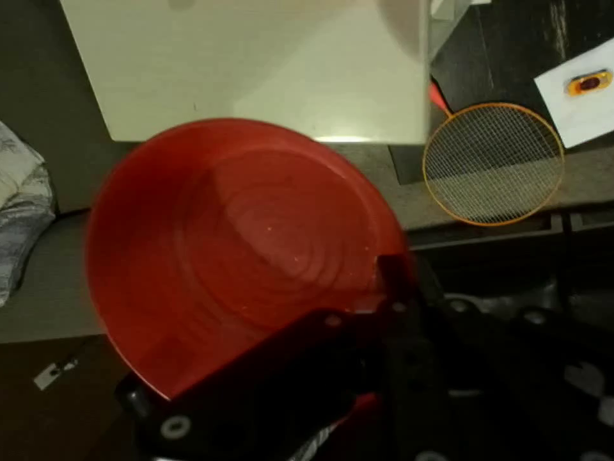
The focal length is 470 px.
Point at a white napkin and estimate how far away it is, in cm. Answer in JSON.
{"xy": [589, 114], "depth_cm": 92.6}
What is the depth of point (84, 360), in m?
2.267
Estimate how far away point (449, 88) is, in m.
0.984
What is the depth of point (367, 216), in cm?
19.2
